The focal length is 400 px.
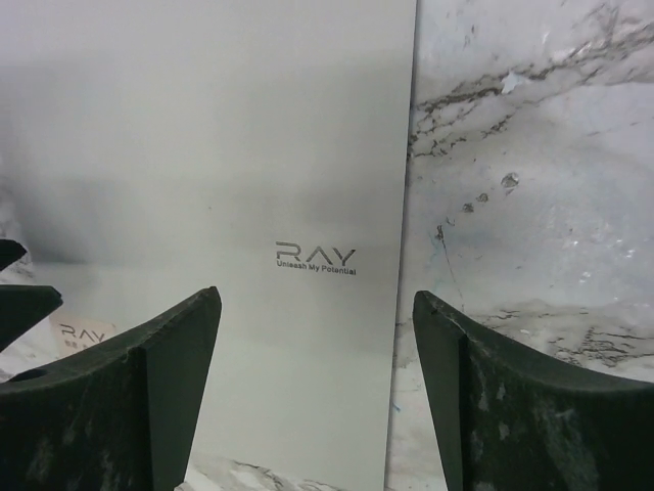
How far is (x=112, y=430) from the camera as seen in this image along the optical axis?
0.08m

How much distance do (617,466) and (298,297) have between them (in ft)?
0.57

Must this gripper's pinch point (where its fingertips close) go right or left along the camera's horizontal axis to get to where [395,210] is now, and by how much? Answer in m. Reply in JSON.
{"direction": "right", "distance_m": 0.035}

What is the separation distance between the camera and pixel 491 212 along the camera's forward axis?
0.546 feet

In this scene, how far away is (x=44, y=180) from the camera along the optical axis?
0.837 feet

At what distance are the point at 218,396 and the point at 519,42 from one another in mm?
256

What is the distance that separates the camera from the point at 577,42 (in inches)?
5.38

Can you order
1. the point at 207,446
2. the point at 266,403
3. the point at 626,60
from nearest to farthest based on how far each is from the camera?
the point at 626,60
the point at 266,403
the point at 207,446

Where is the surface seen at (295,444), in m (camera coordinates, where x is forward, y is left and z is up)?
(0.259, 0.022, -0.127)

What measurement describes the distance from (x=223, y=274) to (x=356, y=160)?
0.10m

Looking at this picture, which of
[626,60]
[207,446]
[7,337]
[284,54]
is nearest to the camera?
[626,60]

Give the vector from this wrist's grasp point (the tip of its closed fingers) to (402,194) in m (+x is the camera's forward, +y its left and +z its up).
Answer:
(0.027, -0.037, 0.043)

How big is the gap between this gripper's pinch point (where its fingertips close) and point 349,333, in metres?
0.07

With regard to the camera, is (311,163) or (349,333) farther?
(349,333)

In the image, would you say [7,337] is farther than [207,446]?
No

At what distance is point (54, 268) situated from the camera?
283mm

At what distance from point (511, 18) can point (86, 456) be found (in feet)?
0.57

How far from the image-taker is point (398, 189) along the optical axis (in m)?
0.18

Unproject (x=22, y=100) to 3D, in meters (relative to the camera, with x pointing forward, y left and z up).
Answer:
(0.236, 0.183, 0.088)

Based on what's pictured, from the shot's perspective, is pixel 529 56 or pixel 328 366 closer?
pixel 529 56

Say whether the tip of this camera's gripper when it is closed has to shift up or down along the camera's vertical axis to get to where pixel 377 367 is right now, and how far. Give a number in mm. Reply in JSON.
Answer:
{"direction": "down", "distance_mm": 44}

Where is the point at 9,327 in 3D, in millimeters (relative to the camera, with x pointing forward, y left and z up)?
(193, 157, -39)

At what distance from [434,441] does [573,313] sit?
0.341 feet

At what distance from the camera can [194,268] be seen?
9.03 inches

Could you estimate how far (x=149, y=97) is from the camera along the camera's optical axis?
7.82 inches

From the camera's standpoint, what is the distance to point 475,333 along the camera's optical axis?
0.325ft

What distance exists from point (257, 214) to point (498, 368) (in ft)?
0.49
